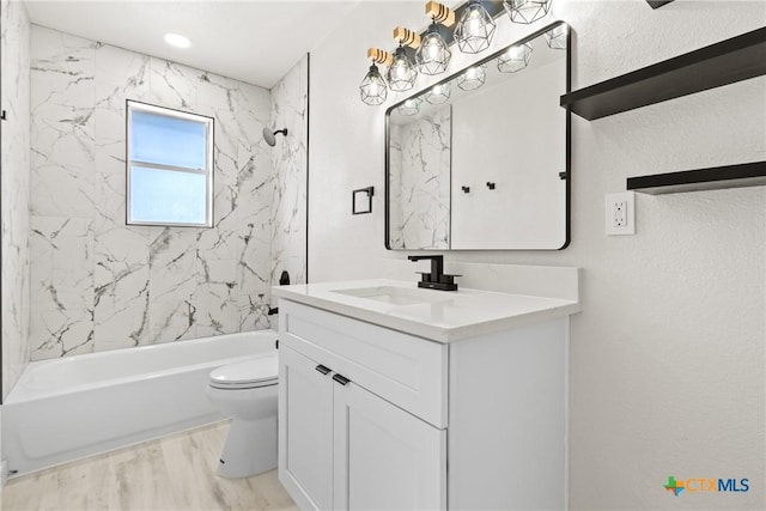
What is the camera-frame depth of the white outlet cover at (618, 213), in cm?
111.9
